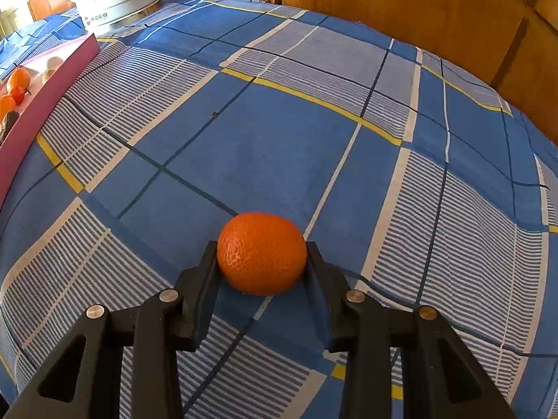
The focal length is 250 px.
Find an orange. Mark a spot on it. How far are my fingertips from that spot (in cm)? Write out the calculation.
Where the fingertips would meet: pixel (263, 251), depth ~ 12.9 cm
Orange: pixel (261, 249), depth ~ 9.3 cm
Forward = object depth - fingertip depth = 9.3 - 12.9 = -3.6 cm
Right of the fingertips ~ -0.1 cm
Down from the fingertips ~ -1.1 cm
Total distance = sqrt(forward**2 + right**2 + down**2) = sqrt((-3.6)**2 + (-0.1)**2 + (-1.1)**2) = 3.8 cm
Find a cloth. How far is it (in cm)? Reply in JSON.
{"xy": [222, 105], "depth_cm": 18.6}
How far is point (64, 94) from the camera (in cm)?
19.8
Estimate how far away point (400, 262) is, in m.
0.121
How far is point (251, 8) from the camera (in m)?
0.308
